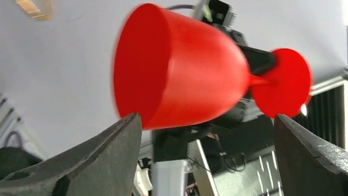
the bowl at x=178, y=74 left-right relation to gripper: left
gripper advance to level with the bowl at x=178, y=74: 3 cm
